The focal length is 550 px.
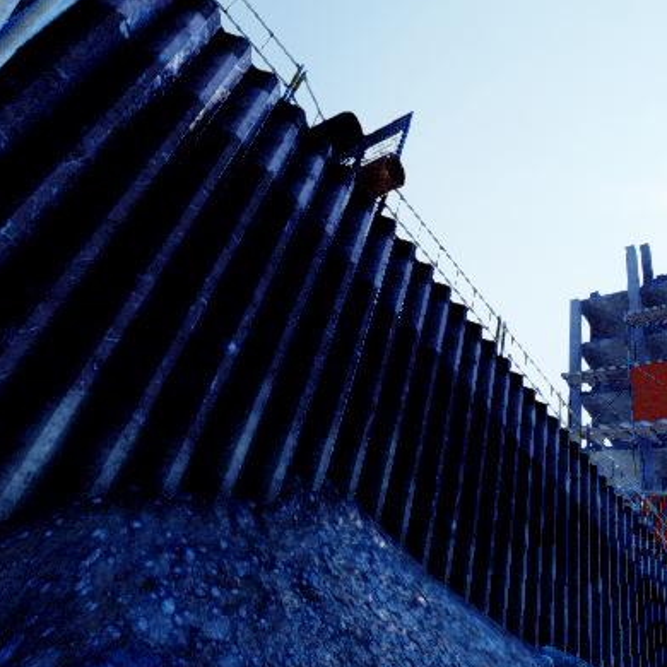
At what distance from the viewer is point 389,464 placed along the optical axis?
253 inches

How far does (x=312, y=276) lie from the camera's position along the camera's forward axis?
238 inches

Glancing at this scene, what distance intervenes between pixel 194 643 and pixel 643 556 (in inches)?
506

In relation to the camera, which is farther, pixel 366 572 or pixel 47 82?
pixel 366 572

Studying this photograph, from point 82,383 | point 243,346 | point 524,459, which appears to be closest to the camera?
point 82,383

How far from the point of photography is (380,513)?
6.13 meters

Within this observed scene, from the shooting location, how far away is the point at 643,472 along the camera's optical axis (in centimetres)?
3061

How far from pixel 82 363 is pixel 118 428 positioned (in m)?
0.55

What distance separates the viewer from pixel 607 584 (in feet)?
35.2

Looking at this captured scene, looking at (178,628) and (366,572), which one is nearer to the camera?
(178,628)

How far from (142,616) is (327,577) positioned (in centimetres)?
173

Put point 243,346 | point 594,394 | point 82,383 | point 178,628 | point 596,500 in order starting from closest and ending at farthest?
1. point 178,628
2. point 82,383
3. point 243,346
4. point 596,500
5. point 594,394

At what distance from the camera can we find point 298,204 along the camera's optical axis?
6111 mm

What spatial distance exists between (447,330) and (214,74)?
4.87 metres

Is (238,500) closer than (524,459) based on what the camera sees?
Yes

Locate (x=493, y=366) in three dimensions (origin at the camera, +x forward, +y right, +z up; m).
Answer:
(8.96, 2.59, -0.52)

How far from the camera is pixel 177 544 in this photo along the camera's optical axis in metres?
3.84

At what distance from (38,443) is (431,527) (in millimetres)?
4730

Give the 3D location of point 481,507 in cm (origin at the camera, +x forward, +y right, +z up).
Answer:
(802, 211, -246)

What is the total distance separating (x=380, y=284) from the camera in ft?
23.5

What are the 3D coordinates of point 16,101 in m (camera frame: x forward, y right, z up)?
(3.93, -2.35, 1.72)

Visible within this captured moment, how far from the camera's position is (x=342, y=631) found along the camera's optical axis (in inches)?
158

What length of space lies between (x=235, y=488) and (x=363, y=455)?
1.71 meters
